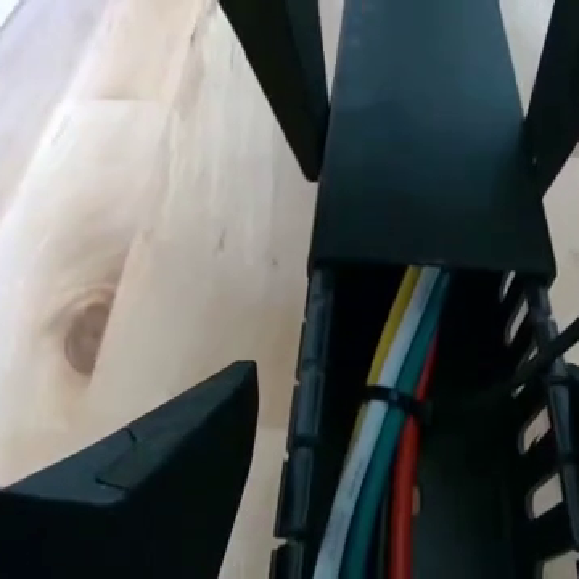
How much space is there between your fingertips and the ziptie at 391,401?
Close to 0.3 in.

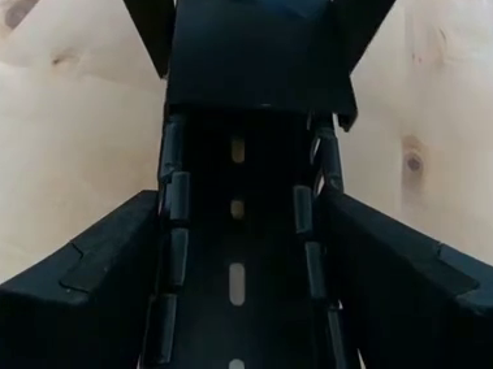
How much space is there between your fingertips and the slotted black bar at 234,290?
Close to 0.9 in.

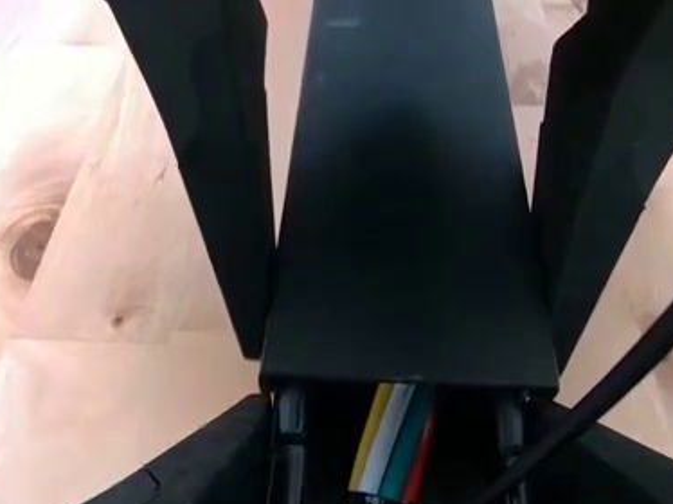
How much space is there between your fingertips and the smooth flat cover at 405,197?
Close to 1.9 in.

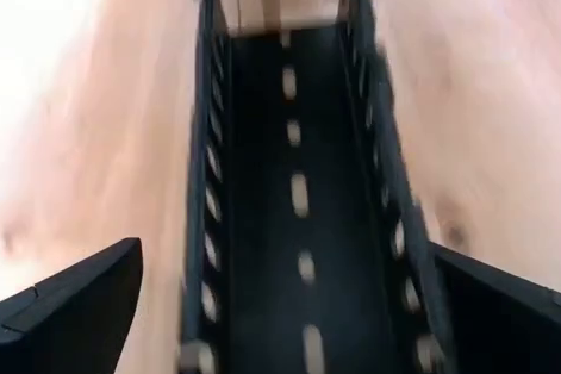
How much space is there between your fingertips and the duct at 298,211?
Close to 0.9 in.

